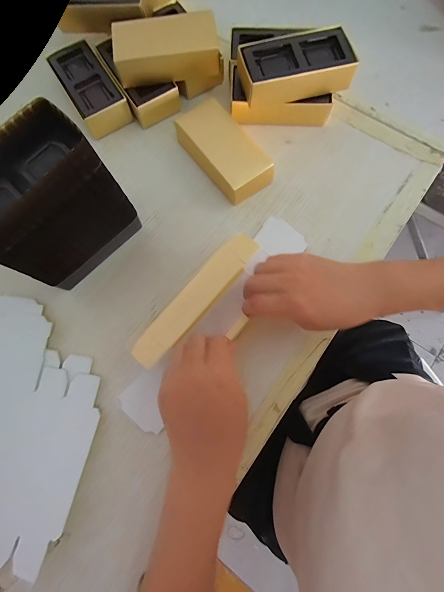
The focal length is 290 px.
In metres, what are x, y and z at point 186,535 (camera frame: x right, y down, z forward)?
(-0.025, 0.168, 0.203)

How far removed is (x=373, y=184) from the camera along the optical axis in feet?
1.098

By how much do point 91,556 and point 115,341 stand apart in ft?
0.605

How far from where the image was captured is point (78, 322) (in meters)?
0.301

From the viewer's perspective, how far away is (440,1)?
15.63 inches

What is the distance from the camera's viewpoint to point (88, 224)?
25.7 centimetres

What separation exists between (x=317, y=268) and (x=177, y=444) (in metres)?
0.177

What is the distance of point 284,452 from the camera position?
39.1 centimetres

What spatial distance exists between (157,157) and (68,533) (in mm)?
388

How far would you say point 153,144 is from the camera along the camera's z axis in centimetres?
35.4

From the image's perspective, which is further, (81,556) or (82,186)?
(81,556)

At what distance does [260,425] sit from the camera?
0.878 ft

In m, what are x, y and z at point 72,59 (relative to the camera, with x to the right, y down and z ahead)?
(-0.182, -0.289, 0.353)

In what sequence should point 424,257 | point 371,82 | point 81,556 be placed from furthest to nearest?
1. point 424,257
2. point 371,82
3. point 81,556

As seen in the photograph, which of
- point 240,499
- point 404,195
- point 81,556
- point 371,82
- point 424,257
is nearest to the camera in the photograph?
point 81,556

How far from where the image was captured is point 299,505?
299 mm

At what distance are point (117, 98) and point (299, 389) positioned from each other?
38.2 centimetres

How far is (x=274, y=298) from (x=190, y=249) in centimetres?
12.3

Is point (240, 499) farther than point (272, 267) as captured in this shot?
Yes

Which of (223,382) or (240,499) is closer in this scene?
(223,382)

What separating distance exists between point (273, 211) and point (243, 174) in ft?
0.174

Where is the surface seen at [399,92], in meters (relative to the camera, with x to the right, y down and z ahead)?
(0.220, -0.252, 0.358)

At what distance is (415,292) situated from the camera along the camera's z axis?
0.811ft
